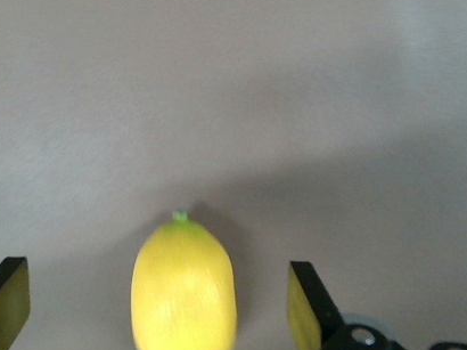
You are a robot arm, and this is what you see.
- lateral move to align with the lemon: right: 7 millimetres
- end effector to the lemon axial: 67 millimetres
- Camera frame vertical offset sign from the tool axis for the lemon: down
